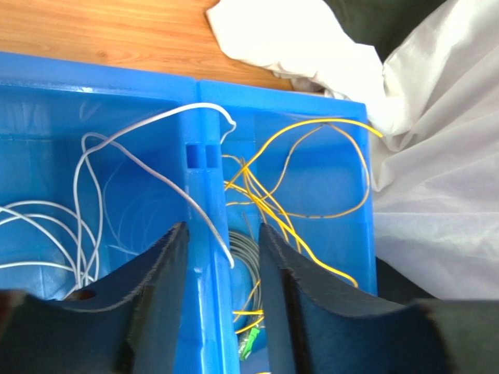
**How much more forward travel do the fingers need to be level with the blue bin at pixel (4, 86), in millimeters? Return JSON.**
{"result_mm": 18}

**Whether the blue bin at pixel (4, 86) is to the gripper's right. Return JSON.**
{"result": false}

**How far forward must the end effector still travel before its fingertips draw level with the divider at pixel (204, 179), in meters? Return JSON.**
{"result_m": 0.026}

